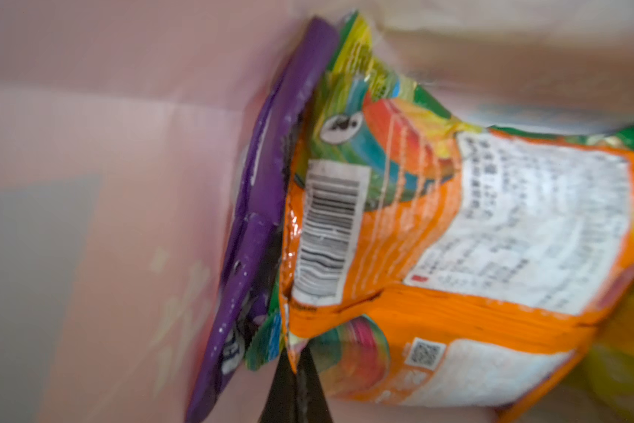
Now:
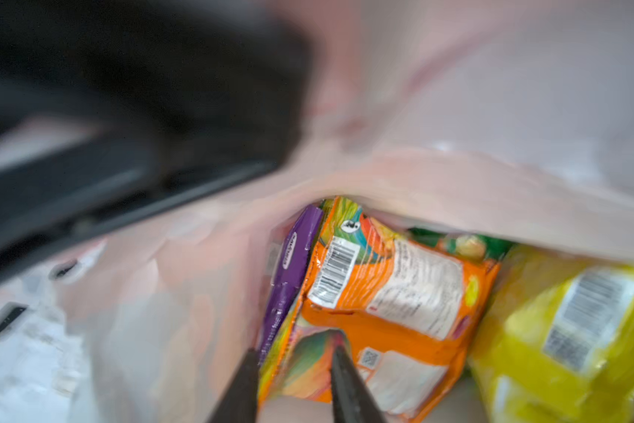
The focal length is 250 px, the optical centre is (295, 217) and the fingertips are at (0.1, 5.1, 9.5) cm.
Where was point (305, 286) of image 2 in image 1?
[284, 277]
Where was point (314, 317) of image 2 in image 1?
[307, 326]
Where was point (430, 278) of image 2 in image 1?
[555, 205]
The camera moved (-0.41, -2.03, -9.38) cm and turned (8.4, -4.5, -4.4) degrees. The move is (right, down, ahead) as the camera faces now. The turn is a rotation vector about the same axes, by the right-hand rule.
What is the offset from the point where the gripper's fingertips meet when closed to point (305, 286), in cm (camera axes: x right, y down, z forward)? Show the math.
Match in image 1: (284, 277)
Lens distortion: small, but non-square pixels can throw off triangulation
Estimated depth: about 15.5 cm
Right of the camera: about 0.6 cm
Down from the camera: about 4.0 cm
Offset = (right, down, depth) - fingertips = (0.6, 4.0, 15.5) - (0.1, 5.1, 9.5) = (0.5, -1.1, 6.0) cm
If I closed now, would that point be between the fingertips? no
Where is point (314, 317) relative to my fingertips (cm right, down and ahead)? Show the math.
Match in image 1: (307, 326)
Lens distortion: small
Without the rotation = (307, 326) rotated by (-8.4, 4.5, 4.4) degrees = (318, 375)
Shift in y = 375 - 317 = 58 px
Pixels from centre = 375 - 217 = 158 px
Depth = (focal length * move down - pixels from centre * move ahead) / shift = (250 * (-2.03) - 158 * (-9.38)) / 58 = (-507.5 - (-1482.04)) / 58 = 974.54 / 58 = 16.8 cm
Right of the camera: about 1.3 cm
Down from the camera: about 6.2 cm
Offset = (right, down, depth) - fingertips = (1.3, 6.2, 16.8) - (0.1, 5.1, 9.5) = (1.2, 1.1, 7.3) cm
If I closed now, would that point be between the fingertips? no
